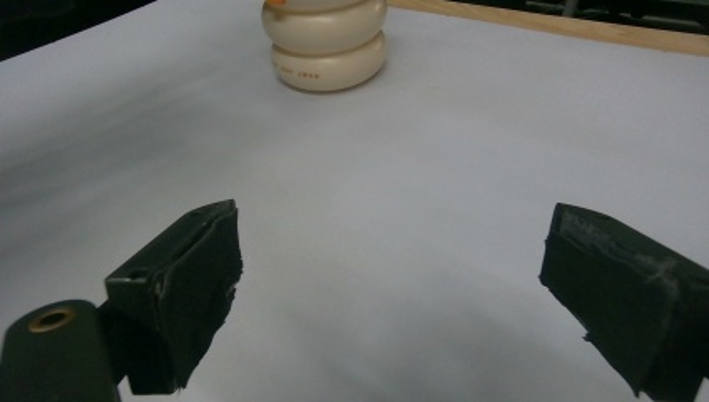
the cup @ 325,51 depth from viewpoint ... 10.9 in
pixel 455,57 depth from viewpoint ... 13.1 in
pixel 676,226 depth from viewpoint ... 7.5 in
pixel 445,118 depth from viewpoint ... 10.6 in
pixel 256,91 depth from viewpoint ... 12.5 in
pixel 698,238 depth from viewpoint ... 7.2 in
